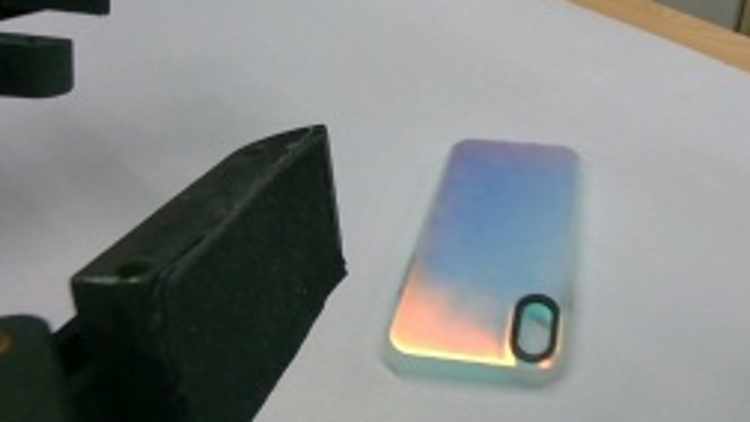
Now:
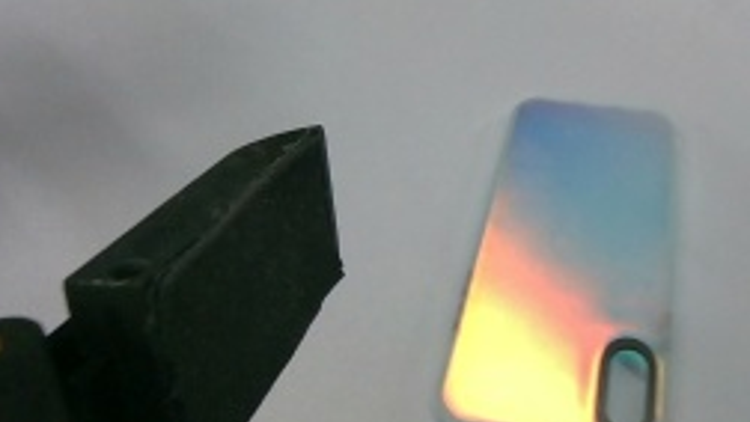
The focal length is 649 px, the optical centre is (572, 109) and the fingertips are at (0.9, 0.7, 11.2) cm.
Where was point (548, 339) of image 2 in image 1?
[473, 297]
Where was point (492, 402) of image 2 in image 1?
[428, 341]
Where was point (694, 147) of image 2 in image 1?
[600, 174]
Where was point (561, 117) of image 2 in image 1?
[489, 151]
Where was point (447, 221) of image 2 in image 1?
[395, 222]
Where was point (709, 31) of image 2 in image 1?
[614, 93]
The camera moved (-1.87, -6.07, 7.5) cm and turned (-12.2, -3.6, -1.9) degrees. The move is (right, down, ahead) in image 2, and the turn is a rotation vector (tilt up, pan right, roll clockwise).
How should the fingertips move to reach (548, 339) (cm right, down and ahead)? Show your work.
Match in image 1: (473, 297)
Lens distortion: small
Without the rotation = (473, 297) rotated by (12.2, 3.6, 1.9) degrees = (514, 150)
Shift in y = 150 − 339 = -189 px
Pixels from centre = 150 − 109 = 41 px
Depth = (focal length × move down − pixels from centre × move ahead) ÷ shift = (649 × (-6.07) − 41 × 7.5) ÷ (-189) = (-3939.43 − 307.5) ÷ (-189) = -4246.93 ÷ (-189) = 22.5 cm
Right of the camera = (x − centre x) × depth ÷ focal length = (548 − 572) × 22.5 ÷ 649 = -0.8 cm
Down from the camera = (y − centre y) × depth ÷ focal length = (339 − 109) × 22.5 ÷ 649 = 8.0 cm
From the fingertips = (right, down, depth) − fingertips = (-0.8, 8.0, 22.5) − (0.9, 0.7, 11.2) = (-1.7, 7.3, 11.3) cm
Between the fingers? no
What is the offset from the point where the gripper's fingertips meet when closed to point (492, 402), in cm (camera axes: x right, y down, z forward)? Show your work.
Match in image 1: (428, 341)
Lens distortion: small
Without the rotation = (428, 341) rotated by (12.2, 3.6, 1.9) degrees = (471, 188)
Shift in y = 188 − 402 = -214 px
Pixels from centre = 188 − 109 = 79 px
Depth = (focal length × move down − pixels from centre × move ahead) ÷ shift = (649 × (-6.07) − 79 × 7.5) ÷ (-214) = (-3939.43 − 592.5) ÷ (-214) = -4531.93 ÷ (-214) = 21.2 cm
Right of the camera = (x − centre x) × depth ÷ focal length = (492 − 572) × 21.2 ÷ 649 = -2.6 cm
Down from the camera = (y − centre y) × depth ÷ focal length = (402 − 109) × 21.2 ÷ 649 = 9.6 cm
From the fingertips = (right, down, depth) − fingertips = (-2.6, 9.6, 21.2) − (0.9, 0.7, 11.2) = (-3.5, 8.9, 10.0) cm
Between the fingers? no
